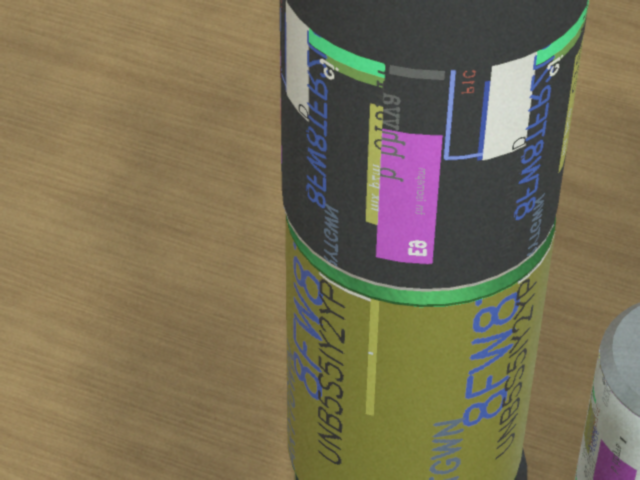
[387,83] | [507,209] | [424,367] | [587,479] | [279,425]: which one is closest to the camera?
[387,83]

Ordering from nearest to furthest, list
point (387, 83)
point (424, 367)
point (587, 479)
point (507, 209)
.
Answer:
point (387, 83)
point (507, 209)
point (424, 367)
point (587, 479)

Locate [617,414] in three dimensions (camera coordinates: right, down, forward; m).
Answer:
(0.105, 0.061, 0.585)

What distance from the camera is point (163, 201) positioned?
2.692 feet

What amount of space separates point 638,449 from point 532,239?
186mm

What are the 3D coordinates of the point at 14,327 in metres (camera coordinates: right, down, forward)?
(-0.140, 0.040, 0.760)

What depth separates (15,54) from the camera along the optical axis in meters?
0.902

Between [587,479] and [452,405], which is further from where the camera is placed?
[587,479]

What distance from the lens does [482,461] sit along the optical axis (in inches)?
19.07

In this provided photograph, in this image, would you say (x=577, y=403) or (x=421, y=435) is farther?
(x=577, y=403)

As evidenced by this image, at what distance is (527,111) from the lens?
0.388 m

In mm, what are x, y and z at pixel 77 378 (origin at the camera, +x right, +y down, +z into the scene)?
(-108, 62, 739)

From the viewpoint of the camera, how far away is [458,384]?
0.453 m

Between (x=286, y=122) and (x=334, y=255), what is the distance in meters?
0.036

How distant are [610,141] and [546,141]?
0.464 meters

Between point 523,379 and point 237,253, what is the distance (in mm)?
337

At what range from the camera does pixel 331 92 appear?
1.269 ft

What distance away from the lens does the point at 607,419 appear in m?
0.593

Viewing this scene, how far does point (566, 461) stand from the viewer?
2.323ft

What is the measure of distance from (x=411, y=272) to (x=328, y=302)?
34 millimetres

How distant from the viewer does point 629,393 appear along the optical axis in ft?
1.896
